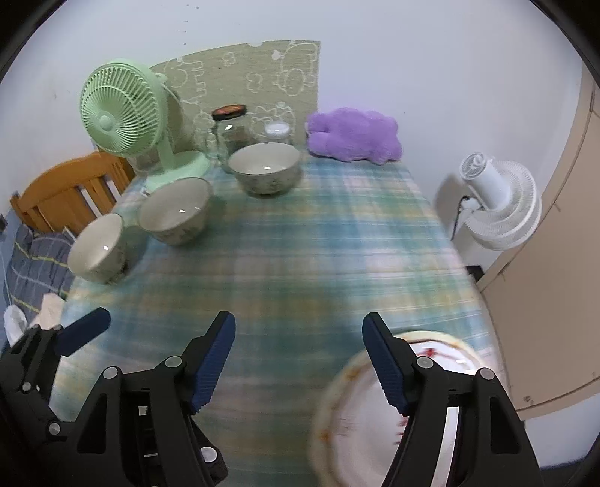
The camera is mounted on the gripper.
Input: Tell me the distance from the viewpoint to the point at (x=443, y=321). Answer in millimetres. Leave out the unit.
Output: 254
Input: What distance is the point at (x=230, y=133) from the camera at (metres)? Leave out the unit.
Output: 0.390
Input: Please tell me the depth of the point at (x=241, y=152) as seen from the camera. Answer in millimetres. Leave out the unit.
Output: 391
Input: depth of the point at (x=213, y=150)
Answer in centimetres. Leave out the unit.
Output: 54.4
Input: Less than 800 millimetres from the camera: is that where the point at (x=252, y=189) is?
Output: yep
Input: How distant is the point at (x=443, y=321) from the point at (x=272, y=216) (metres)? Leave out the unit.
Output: 0.304
